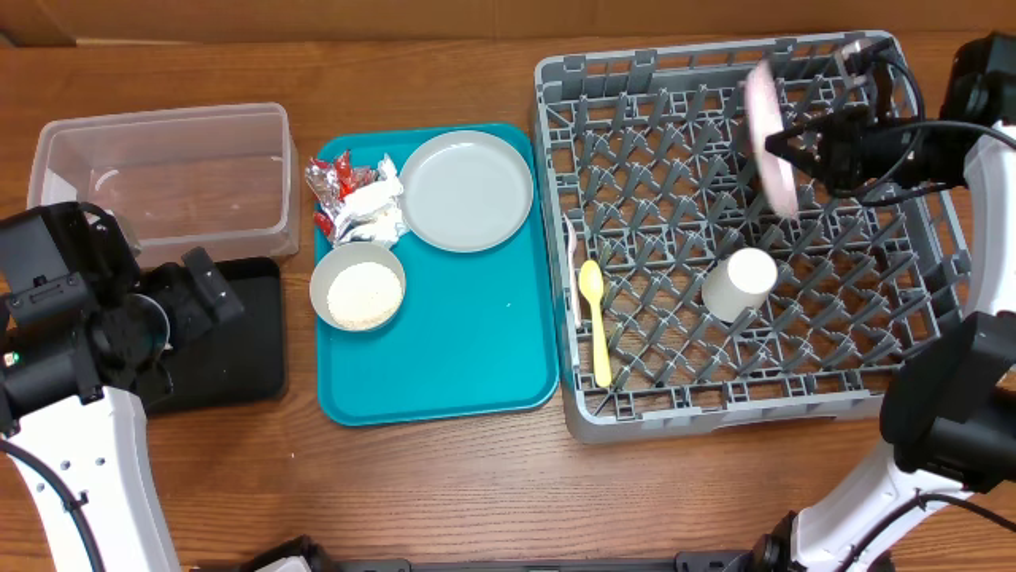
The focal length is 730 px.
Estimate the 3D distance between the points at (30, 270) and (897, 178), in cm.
70.9
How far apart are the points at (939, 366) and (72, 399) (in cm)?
53.9
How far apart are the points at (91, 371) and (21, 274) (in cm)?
10.7
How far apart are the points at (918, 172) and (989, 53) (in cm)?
11.1
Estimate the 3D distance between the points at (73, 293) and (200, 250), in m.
0.156
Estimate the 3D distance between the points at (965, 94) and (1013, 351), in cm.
23.2
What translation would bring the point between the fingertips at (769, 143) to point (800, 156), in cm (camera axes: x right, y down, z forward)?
2.9, 1.5, -1.0
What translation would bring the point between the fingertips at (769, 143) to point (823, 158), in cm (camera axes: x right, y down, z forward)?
3.5, 2.4, -4.9
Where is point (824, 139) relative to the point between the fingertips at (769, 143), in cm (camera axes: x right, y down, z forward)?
3.4, 0.6, -5.6
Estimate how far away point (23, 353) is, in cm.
42.1
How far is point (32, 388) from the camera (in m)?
0.416
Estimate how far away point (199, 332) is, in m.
0.607
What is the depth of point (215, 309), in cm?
62.7
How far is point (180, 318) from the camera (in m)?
0.604
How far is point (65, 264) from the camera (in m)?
0.478
